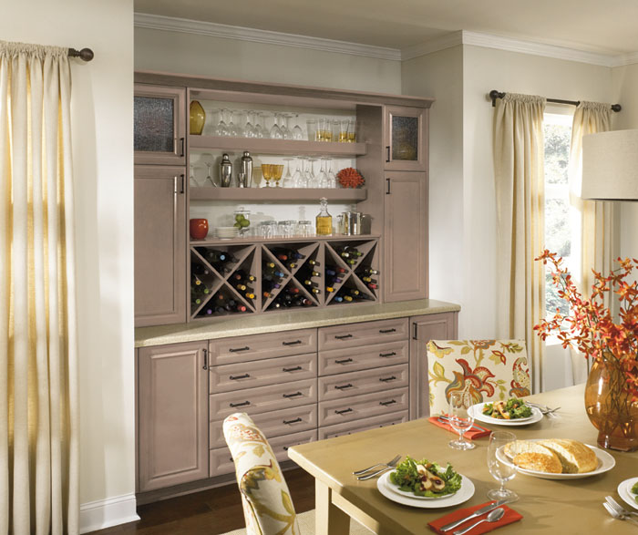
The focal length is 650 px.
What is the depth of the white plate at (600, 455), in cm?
189.7
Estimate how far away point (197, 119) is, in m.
3.795
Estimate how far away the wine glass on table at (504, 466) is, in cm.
173.4
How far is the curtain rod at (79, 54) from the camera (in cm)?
287.3
